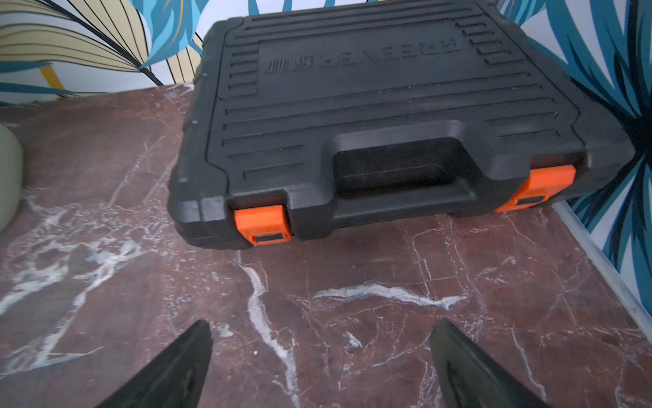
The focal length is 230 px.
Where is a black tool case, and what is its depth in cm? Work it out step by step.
Pixel: (388, 116)
Opposite edges: (182, 141), (577, 85)
Span in the image = √((577 − 182)² + (141 − 85)²) = 399 px
Real span ≈ 34.8 cm
Distance = focal length × real span ÷ span in the image = 230 × 34.8 ÷ 399 = 20.1 cm
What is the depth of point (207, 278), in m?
0.216
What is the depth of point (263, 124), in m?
0.197
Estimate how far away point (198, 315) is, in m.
0.201
